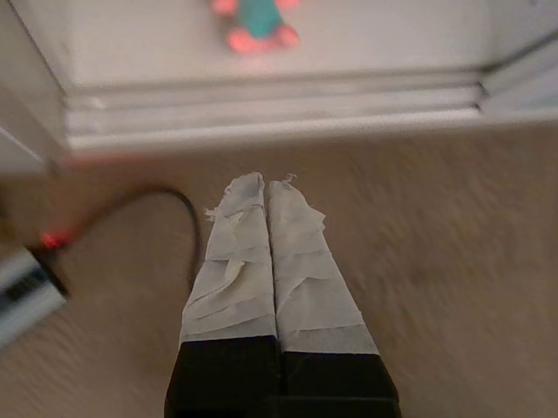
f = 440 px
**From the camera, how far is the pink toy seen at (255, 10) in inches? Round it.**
29 in

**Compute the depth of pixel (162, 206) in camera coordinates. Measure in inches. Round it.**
31 in

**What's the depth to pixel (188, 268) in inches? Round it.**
31 in

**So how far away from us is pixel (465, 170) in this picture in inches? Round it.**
38 in

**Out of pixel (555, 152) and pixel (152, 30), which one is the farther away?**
pixel (555, 152)

